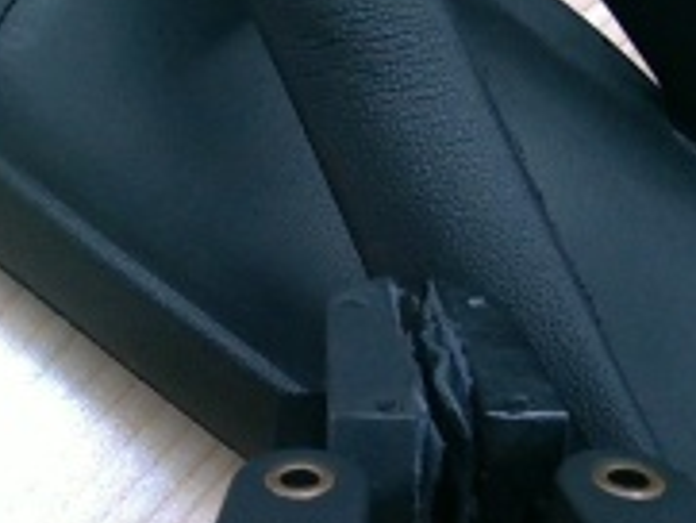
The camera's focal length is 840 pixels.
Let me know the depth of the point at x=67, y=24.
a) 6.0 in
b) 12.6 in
a)
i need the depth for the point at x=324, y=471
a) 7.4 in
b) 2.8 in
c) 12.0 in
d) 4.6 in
b)
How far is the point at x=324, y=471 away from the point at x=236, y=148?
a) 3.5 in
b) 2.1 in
a)
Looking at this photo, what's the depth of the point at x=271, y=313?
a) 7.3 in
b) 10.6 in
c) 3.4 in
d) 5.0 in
d)
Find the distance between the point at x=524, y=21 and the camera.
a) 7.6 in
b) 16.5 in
a)
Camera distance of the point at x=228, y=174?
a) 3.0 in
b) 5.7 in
b)
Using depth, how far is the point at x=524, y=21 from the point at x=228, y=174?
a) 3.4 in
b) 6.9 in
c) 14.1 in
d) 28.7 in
a)
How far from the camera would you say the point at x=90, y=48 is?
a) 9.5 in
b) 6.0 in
b)
